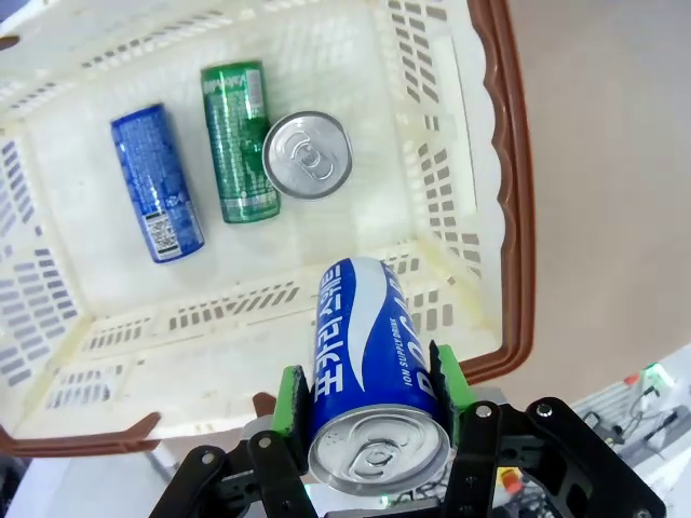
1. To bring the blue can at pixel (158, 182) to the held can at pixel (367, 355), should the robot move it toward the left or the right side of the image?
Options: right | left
right
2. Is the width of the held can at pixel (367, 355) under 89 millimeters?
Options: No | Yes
Yes
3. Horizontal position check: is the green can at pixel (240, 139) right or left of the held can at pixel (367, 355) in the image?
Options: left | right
left
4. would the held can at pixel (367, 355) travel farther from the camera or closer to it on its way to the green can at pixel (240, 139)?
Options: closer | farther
farther
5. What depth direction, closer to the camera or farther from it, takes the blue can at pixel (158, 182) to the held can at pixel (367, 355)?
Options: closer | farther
closer
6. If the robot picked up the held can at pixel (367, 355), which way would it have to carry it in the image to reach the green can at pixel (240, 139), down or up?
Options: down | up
up
